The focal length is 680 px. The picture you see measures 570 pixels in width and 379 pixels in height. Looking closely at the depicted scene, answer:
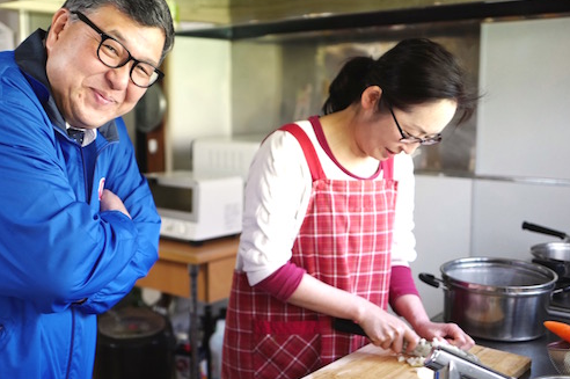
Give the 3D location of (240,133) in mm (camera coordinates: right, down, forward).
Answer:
(-251, -310, 3801)

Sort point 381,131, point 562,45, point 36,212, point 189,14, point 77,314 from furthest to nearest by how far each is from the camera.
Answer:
point 189,14 → point 562,45 → point 381,131 → point 77,314 → point 36,212

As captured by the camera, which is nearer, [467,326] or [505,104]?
[467,326]

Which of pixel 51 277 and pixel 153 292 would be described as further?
pixel 153 292

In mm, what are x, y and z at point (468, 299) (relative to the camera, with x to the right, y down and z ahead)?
(437, 263, 1666)

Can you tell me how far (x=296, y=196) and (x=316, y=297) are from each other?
24 centimetres

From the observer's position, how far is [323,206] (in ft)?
5.33

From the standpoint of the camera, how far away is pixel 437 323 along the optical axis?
1.66 m

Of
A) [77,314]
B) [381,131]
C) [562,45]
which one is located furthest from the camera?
[562,45]

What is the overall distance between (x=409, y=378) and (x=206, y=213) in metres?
1.68

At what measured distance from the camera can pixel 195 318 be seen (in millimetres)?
2850

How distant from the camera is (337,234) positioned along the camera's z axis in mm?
1646

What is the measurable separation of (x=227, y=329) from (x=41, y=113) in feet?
2.75

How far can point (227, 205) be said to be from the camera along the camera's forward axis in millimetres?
3031

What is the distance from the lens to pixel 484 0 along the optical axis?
2.60 m

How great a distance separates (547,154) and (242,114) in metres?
1.64

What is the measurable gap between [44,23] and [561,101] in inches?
87.0

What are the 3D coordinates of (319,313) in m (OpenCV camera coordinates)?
(0.08, 0.30, 1.66)

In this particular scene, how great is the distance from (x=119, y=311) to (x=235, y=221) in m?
0.71

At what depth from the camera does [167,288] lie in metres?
2.92

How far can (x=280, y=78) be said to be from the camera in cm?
356

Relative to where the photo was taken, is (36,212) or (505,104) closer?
(36,212)

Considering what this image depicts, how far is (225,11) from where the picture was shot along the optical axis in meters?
3.39
